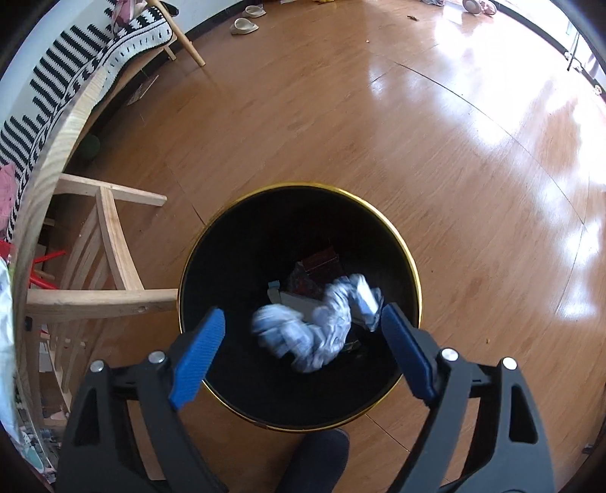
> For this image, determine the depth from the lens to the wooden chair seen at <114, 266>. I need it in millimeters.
304 millimeters from the camera.
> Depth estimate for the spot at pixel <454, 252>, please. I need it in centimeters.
Roughly 39.7 centimeters from the viewpoint.
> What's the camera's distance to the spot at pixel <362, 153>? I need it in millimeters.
Looks like 495 millimeters.
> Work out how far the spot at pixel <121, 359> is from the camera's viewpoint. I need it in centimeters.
Maybe 53.8 centimeters.
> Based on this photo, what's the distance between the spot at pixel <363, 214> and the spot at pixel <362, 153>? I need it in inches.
It comes to 13.9 inches.
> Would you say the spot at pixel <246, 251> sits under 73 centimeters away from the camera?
Yes.
